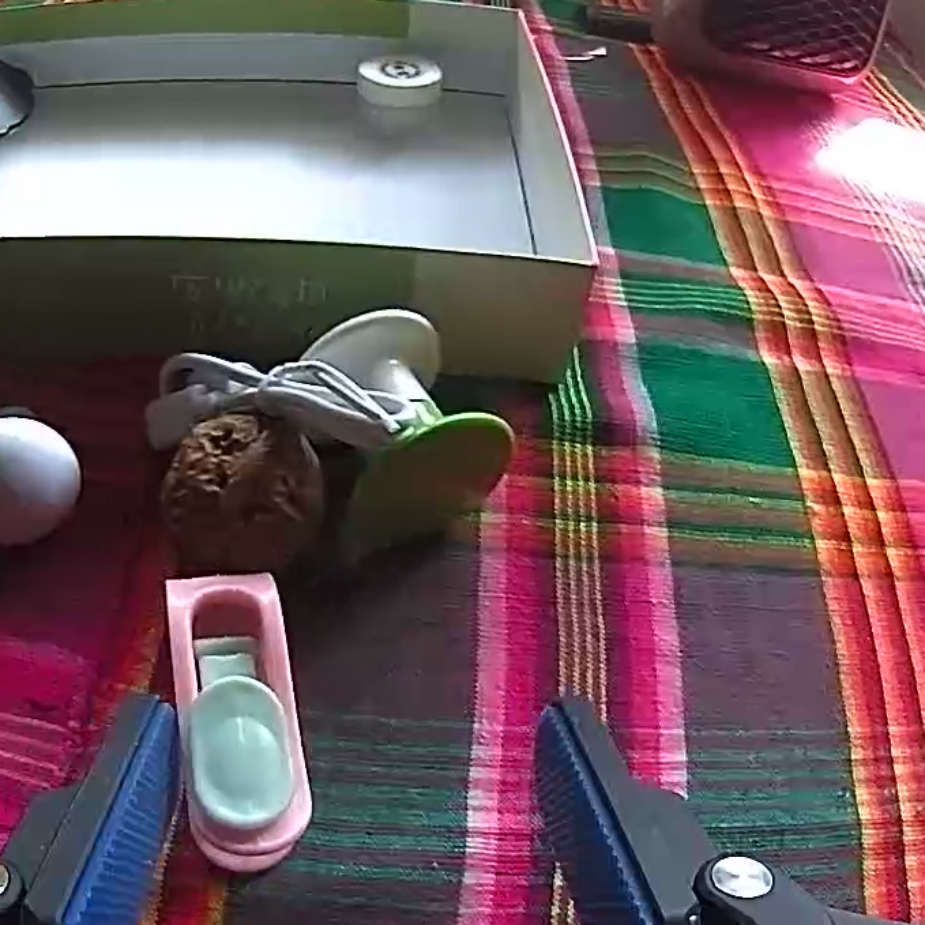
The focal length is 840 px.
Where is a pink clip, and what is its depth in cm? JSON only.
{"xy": [230, 615], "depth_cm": 13.8}
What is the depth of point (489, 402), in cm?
18.3
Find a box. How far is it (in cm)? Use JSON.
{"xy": [200, 179], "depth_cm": 23.3}
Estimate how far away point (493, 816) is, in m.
0.131
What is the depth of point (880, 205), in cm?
25.8
